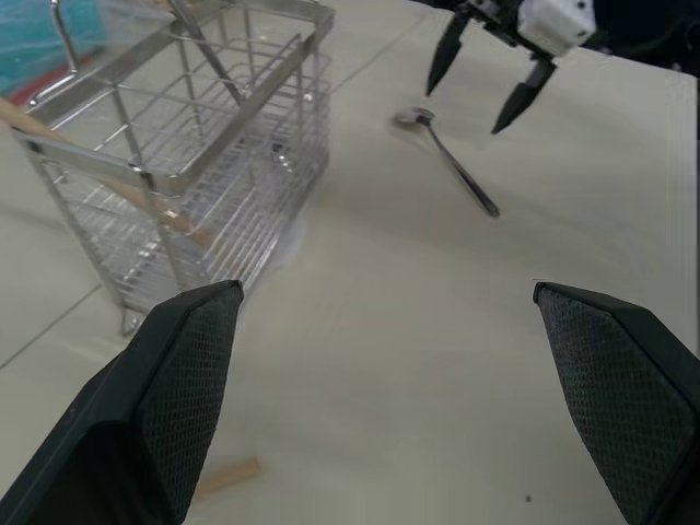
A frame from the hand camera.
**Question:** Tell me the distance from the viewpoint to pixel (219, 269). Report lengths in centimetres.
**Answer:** 26.8 cm

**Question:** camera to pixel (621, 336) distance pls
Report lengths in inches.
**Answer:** 2.8 in

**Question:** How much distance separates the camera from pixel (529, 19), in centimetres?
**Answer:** 30.4 cm

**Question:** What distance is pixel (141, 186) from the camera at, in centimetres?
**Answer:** 17.4 cm

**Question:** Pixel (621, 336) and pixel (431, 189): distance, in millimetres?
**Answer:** 323 mm

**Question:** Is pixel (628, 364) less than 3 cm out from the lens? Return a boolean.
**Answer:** False

